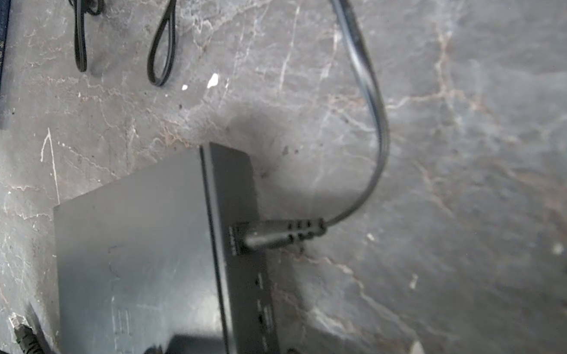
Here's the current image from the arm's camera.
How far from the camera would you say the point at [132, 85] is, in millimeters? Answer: It's roughly 143 mm from the lens.
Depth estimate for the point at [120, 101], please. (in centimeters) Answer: Maybe 14.7 cm.
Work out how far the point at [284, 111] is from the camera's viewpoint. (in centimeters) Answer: Somewhere near 10.5 cm.
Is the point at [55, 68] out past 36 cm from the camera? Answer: no
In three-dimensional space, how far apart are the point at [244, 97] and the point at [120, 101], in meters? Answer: roughly 0.082 m
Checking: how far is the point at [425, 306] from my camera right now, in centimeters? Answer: I'd estimate 8.3 cm.
